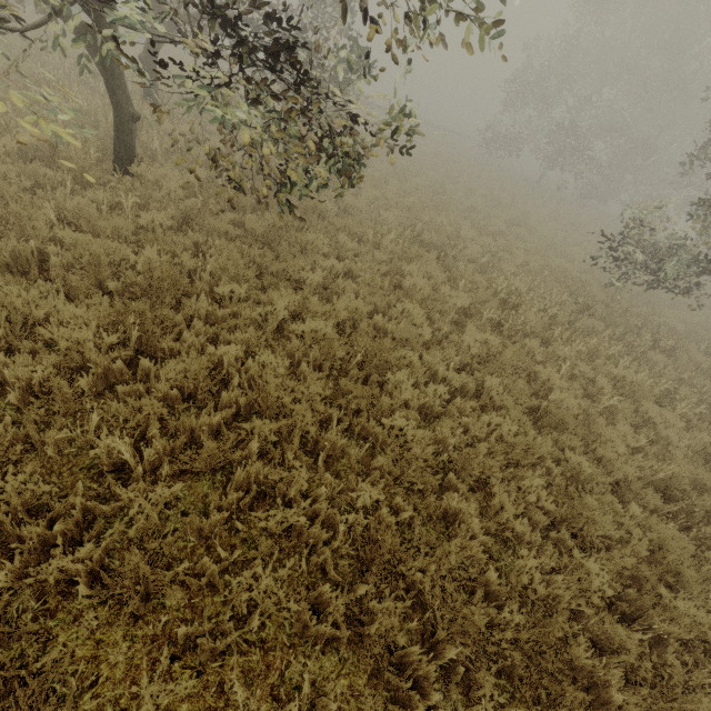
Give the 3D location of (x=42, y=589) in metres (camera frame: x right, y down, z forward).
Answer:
(-2.35, 1.76, 2.67)

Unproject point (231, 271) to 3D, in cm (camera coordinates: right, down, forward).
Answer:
(-203, -138, 583)

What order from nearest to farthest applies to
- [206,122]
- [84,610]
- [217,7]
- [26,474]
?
[84,610]
[26,474]
[217,7]
[206,122]

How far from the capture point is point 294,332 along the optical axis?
217 inches

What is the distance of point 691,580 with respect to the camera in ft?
14.0

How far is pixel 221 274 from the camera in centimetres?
591

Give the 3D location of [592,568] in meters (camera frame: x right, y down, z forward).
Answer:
(2.58, 2.31, 3.87)

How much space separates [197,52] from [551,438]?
22.6 feet

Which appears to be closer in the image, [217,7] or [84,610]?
[84,610]

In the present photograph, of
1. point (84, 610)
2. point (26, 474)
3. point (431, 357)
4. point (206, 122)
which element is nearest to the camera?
point (84, 610)

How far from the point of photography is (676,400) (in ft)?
26.2

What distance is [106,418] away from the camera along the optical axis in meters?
3.80

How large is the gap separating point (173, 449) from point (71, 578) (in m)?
1.22

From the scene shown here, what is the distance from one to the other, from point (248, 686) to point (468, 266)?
9.05 metres

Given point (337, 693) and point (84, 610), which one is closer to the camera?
point (84, 610)

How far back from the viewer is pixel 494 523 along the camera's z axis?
13.8 ft

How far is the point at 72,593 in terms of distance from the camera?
8.88ft

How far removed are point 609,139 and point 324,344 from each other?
3231 centimetres

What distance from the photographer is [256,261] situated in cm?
683

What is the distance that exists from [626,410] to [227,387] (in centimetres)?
747

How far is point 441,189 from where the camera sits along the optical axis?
1659cm

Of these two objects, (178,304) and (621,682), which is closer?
(621,682)
